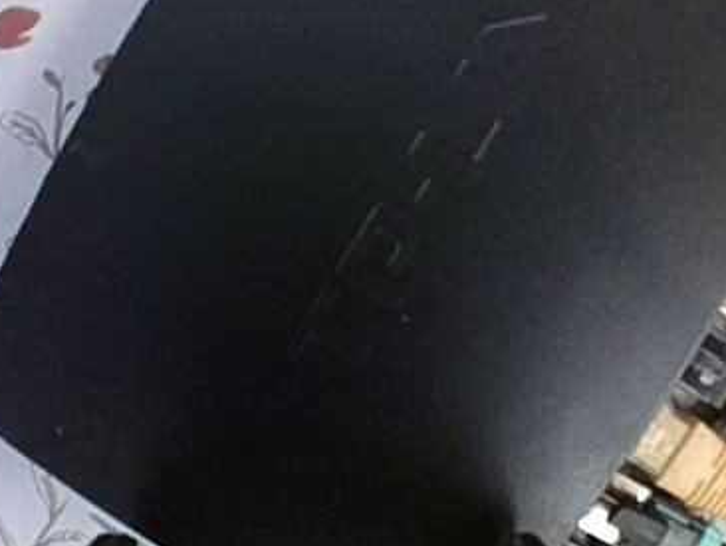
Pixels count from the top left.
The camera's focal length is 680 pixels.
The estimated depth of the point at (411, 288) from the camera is 9.5 centimeters.
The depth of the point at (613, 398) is 9.7 centimeters.
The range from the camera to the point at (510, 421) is 9.7 centimeters.
